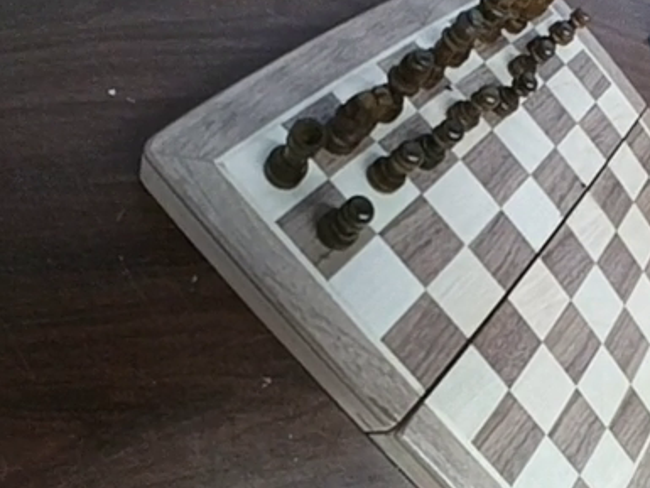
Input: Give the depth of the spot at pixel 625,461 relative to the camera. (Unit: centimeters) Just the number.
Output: 24.4
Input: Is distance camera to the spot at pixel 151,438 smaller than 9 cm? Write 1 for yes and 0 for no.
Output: 0
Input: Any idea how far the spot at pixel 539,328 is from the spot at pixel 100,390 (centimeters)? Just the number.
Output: 18.9
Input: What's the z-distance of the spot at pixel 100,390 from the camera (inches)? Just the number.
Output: 7.7
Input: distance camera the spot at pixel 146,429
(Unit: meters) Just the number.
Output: 0.197
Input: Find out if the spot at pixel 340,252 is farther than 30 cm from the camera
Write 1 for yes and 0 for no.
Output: 0
